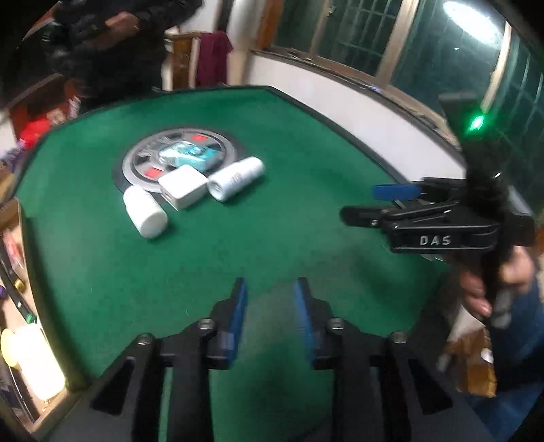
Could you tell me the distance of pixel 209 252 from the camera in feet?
0.69

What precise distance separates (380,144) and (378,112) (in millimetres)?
200

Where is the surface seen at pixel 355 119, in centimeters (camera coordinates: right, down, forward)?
(53.1, -69.3, 111.3)

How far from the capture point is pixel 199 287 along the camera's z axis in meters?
0.18

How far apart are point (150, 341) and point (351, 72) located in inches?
64.07

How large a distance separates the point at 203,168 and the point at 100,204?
15.8 centimetres

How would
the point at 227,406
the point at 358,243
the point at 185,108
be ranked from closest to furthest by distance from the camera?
the point at 227,406
the point at 358,243
the point at 185,108

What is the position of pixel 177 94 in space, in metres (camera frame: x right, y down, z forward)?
(-0.303, -0.438, 0.525)

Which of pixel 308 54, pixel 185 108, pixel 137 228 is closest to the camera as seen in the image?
pixel 137 228

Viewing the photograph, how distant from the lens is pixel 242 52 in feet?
4.91

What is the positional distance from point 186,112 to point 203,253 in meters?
0.41

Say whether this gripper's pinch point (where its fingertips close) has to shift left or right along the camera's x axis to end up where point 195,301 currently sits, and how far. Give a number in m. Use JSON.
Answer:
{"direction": "left", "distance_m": 0.069}

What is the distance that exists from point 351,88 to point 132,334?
1471 millimetres

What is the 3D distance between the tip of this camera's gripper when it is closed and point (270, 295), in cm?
7.1

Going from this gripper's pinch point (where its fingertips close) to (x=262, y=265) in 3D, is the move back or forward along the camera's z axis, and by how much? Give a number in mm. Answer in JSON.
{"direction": "forward", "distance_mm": 84}

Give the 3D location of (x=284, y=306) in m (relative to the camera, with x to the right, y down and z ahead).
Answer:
(0.013, 0.074, 0.191)

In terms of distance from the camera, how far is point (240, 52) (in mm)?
1483

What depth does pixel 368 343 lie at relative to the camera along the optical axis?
0.07 m

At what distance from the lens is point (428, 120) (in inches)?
30.15

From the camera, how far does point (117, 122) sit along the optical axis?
0.36 metres

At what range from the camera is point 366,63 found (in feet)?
3.25

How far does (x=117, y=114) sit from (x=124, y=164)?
11.93 inches

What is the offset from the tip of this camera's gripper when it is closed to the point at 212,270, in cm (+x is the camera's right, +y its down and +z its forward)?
(-5.8, 0.6, 6.9)

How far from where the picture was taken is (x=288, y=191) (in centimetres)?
29.8

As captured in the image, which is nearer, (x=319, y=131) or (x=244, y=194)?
(x=244, y=194)

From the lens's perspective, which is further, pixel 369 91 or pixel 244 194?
pixel 369 91

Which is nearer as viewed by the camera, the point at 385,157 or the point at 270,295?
the point at 270,295
